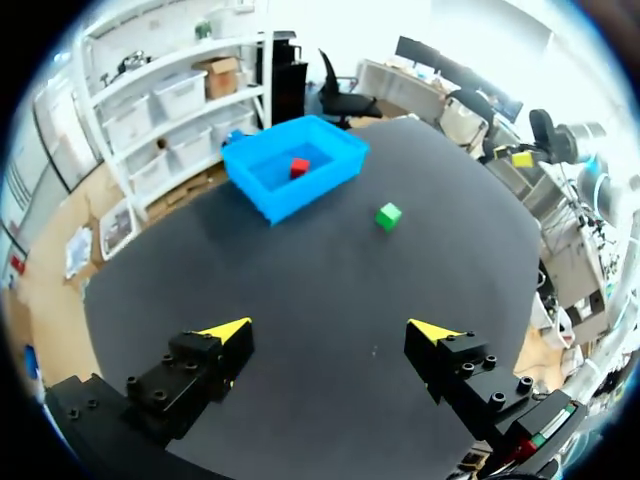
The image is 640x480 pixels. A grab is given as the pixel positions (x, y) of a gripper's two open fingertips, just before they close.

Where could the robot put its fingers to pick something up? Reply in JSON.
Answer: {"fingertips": [[367, 211], [403, 226]]}

